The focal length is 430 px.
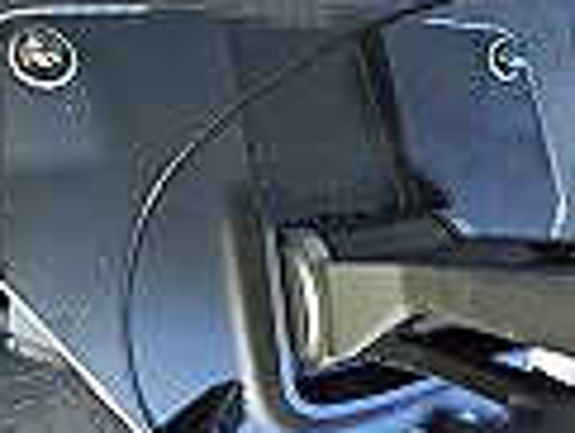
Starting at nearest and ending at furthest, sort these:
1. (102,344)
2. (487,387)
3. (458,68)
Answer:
(487,387)
(102,344)
(458,68)

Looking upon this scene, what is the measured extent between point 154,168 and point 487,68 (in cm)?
44.5

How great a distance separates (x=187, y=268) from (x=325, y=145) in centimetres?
21.7

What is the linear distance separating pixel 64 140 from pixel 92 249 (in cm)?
10.1

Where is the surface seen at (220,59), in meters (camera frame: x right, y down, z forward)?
(-0.068, -0.162, 0.445)

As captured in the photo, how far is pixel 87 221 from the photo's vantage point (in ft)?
1.238

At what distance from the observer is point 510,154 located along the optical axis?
1.812 feet

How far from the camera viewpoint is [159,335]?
1.250 ft

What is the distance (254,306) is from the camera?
0.393 meters

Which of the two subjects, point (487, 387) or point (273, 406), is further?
point (273, 406)

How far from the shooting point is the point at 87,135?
0.388 m

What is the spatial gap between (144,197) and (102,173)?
4.2 centimetres

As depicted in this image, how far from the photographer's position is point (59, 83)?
1.255ft

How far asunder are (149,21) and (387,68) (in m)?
0.273

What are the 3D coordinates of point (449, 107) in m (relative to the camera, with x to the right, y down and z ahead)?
(0.203, -0.137, 0.533)

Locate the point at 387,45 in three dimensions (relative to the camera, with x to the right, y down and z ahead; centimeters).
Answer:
(12.2, -20.8, 52.0)

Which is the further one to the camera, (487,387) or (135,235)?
(135,235)

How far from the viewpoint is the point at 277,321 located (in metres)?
0.381

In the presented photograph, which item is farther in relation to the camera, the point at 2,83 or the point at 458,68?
the point at 458,68

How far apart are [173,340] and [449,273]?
10.19 inches

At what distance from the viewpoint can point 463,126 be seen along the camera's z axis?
53.5 centimetres

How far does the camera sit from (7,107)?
14.57 inches

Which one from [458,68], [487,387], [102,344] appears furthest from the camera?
[458,68]
